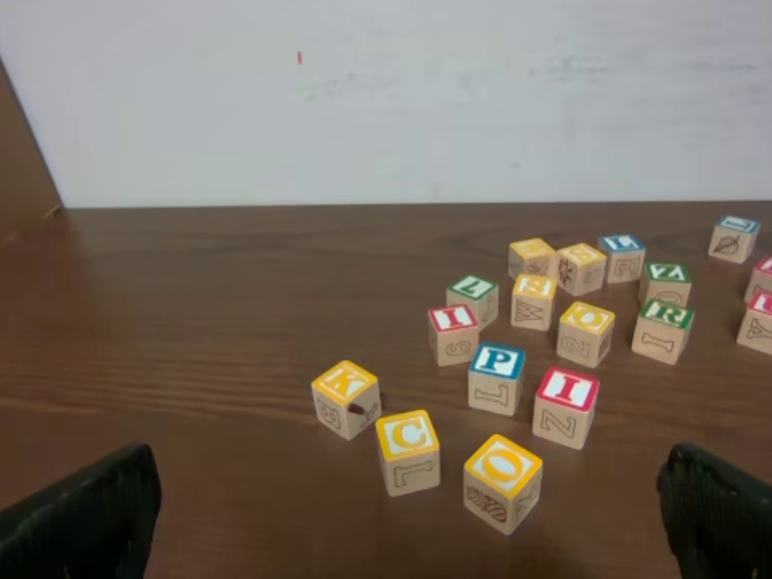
Q: Measured only along the gripper's pointing direction, how far away from the fingertips is the cubes located at (410, 457)? Report lengths in centimetres.
A: approx. 13.1 centimeters
Q: How much do the fingers need to go left or right to get in line with the cubes located at (410, 457)? Report lengths in centimetres.
A: 0.4 centimeters to the right
